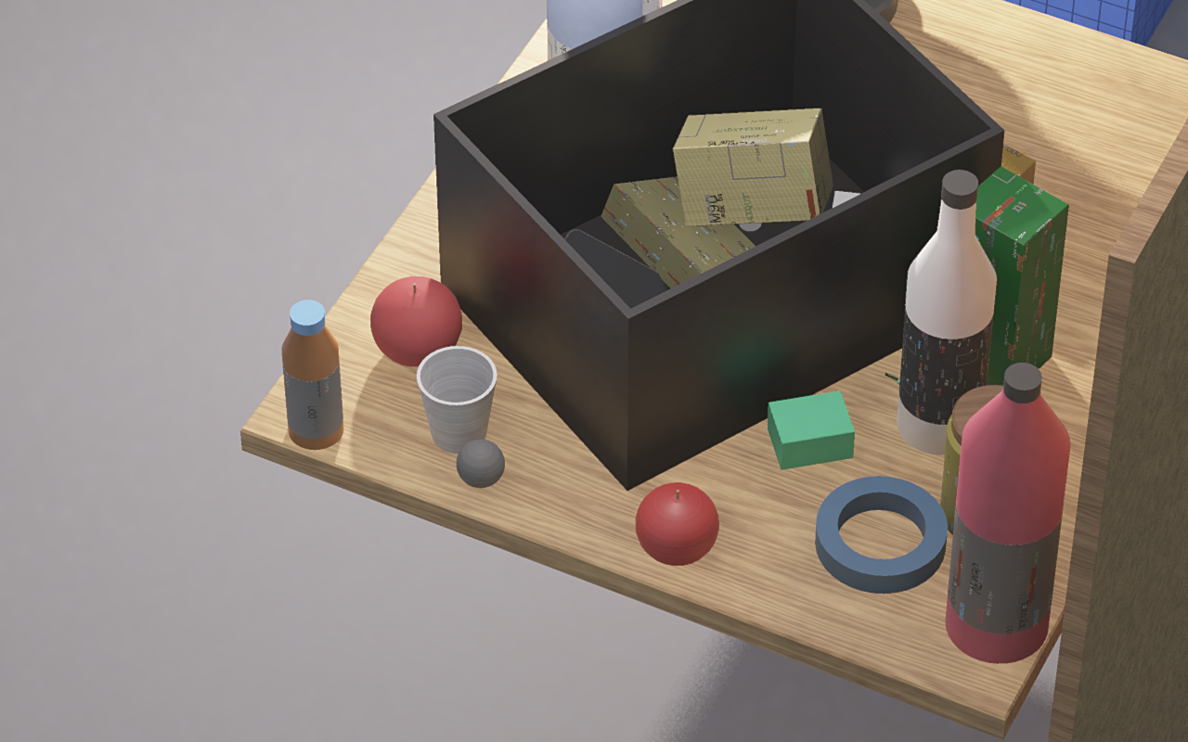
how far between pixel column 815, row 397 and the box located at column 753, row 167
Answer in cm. 22
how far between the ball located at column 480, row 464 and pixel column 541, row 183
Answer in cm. 31
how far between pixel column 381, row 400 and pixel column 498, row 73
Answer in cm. 134
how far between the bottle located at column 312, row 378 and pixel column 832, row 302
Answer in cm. 46
